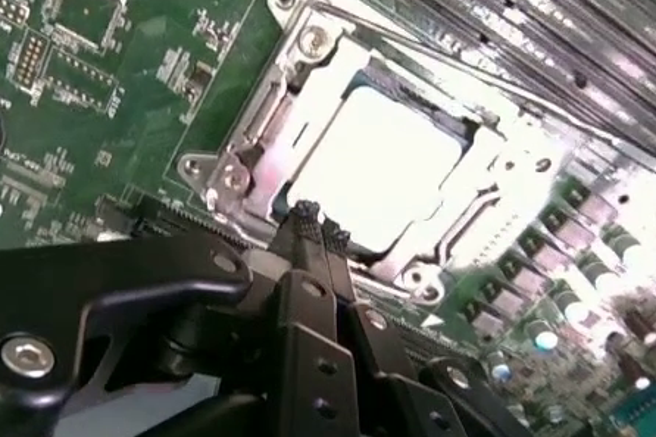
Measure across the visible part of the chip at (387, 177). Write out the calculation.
True span: about 4.2 cm
Edge pixels: (321, 137), (435, 206)
Apparent span = sqrt((435 - 321)^2 + (206 - 137)^2) = 133 px
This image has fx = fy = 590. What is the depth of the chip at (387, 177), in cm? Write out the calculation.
Depth = focal length * true span / apparent span = 590 * 4.2 / 133 = 18.6 cm
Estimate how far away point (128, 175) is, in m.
0.185
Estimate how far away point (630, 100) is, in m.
0.168
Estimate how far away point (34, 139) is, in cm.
17.9
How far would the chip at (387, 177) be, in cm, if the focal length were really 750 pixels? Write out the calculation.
Depth = focal length * true span / apparent span = 750 * 4.2 / 133 = 23.7 cm
